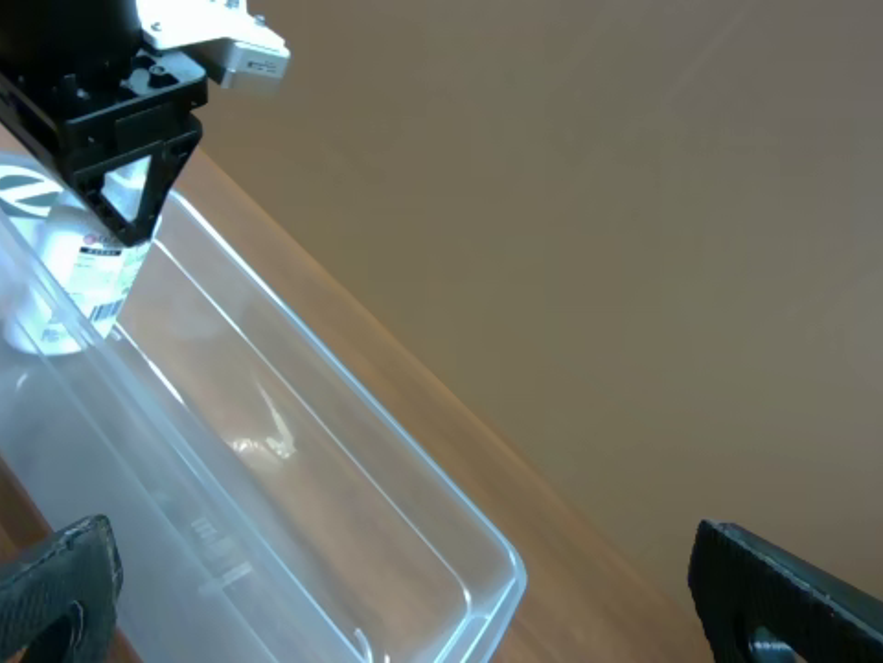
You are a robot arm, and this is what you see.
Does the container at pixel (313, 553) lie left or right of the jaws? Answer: Left.
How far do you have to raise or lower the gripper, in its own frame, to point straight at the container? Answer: 19.3 centimetres down.
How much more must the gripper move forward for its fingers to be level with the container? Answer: 19.1 centimetres.
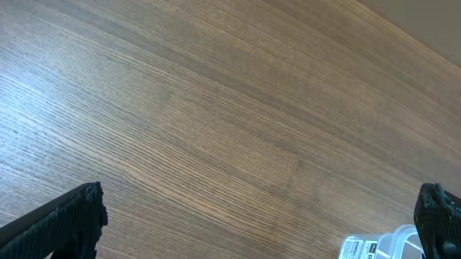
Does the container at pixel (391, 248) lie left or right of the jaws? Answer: Right.
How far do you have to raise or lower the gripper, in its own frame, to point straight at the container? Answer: 17.9 centimetres down.
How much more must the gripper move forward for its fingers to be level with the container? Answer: 11.8 centimetres.
